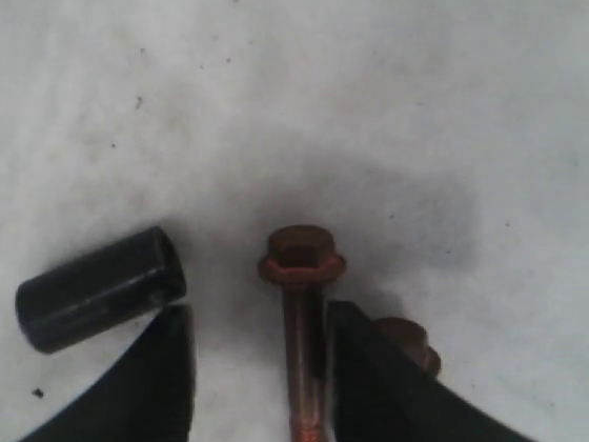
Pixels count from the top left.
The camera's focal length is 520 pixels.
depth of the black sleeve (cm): 11.0
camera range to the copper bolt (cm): 11.8
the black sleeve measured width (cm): 1.6
